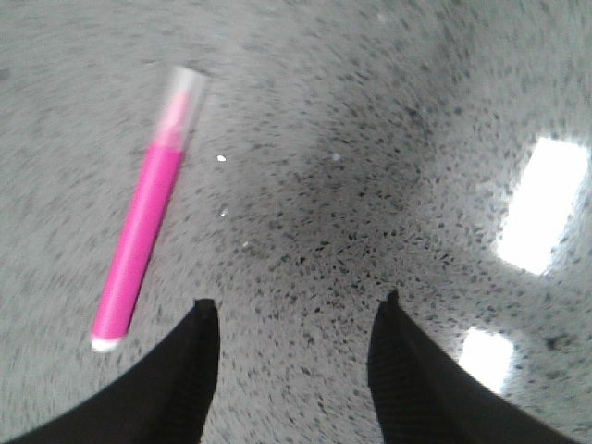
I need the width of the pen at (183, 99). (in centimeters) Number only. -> 1.6
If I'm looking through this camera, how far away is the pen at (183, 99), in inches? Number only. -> 8.3
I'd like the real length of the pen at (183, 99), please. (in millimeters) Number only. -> 148
